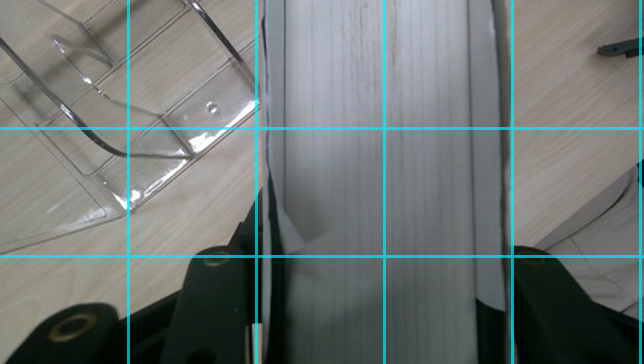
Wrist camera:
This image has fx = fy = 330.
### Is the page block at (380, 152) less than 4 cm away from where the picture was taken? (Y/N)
N

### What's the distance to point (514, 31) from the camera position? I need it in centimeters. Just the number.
29.4

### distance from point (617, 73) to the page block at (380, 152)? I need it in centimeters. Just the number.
36.3

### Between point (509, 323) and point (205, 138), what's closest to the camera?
point (509, 323)

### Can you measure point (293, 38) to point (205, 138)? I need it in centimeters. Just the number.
23.8

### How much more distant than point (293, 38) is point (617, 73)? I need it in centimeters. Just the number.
23.3

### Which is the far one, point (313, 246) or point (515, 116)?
point (515, 116)

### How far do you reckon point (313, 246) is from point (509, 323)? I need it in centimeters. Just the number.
4.2

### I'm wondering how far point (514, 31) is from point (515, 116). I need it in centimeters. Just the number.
7.6

